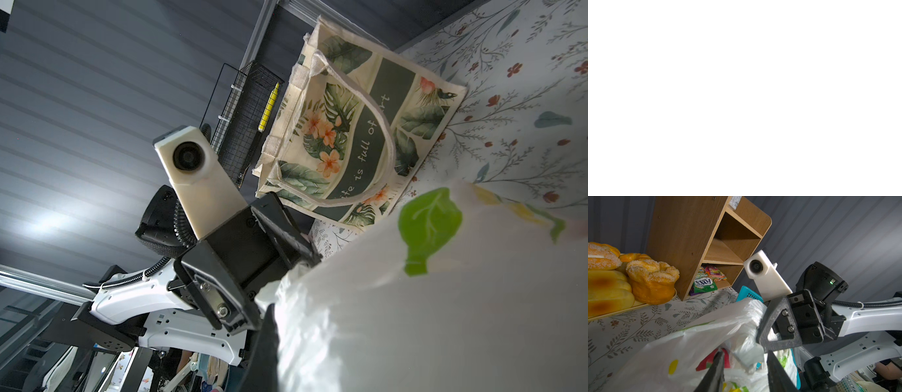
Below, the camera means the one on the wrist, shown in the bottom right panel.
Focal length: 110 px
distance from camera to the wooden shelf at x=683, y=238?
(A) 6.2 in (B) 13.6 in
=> B
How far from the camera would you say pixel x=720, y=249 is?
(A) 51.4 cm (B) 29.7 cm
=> A
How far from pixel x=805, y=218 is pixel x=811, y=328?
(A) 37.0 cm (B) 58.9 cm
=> B
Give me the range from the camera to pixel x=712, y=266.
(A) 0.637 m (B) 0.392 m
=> A
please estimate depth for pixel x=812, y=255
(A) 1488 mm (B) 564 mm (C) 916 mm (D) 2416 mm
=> B
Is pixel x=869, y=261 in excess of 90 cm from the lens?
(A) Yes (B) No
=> B
